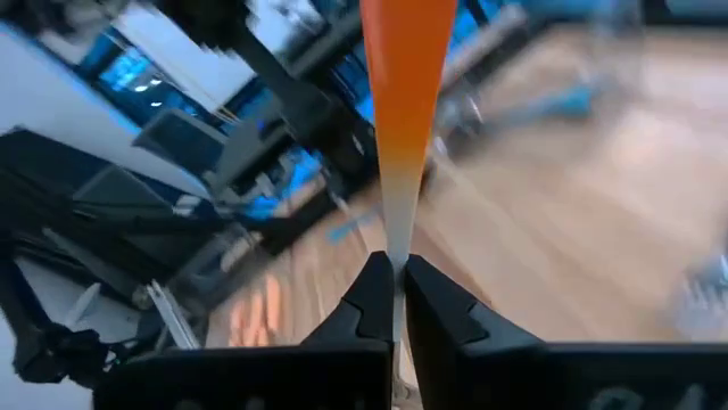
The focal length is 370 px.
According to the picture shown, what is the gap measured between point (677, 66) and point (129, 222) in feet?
2.300

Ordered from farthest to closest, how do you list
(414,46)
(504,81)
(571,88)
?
1. (504,81)
2. (571,88)
3. (414,46)

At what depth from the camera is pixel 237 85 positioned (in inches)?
117.09

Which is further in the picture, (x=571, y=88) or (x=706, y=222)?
(x=571, y=88)

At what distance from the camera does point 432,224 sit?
0.426m

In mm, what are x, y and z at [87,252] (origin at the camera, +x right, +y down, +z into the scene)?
(-421, 71, 539)

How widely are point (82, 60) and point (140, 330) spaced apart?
246.7cm

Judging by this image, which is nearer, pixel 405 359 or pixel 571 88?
pixel 405 359

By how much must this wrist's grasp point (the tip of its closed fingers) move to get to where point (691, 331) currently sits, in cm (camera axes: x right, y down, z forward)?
(17.7, 5.7, 10.5)

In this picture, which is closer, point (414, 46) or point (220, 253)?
point (414, 46)

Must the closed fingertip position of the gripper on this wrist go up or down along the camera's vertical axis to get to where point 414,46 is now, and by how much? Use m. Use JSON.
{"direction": "up", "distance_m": 0.050}

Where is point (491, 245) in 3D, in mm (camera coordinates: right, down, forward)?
(115, 39, 350)

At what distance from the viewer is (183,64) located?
111.48 inches

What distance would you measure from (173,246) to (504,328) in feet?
2.095

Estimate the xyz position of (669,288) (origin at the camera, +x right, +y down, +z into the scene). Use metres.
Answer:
(0.193, 0.054, 0.235)

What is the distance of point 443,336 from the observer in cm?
6.7

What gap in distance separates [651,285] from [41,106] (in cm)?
370.0

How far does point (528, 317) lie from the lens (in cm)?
28.2

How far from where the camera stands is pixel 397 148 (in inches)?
3.36

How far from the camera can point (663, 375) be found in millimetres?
36

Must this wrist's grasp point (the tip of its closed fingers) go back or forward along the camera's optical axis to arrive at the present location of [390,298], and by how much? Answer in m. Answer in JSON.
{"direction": "back", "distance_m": 0.034}

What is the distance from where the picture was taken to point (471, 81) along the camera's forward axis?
0.576 meters

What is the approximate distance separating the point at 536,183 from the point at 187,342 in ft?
1.785

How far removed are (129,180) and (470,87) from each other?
68.42 inches

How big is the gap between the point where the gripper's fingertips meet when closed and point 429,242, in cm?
30.6

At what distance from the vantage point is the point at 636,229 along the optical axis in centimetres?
27.4

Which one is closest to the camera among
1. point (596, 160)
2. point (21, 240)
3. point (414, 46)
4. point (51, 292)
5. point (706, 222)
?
point (414, 46)
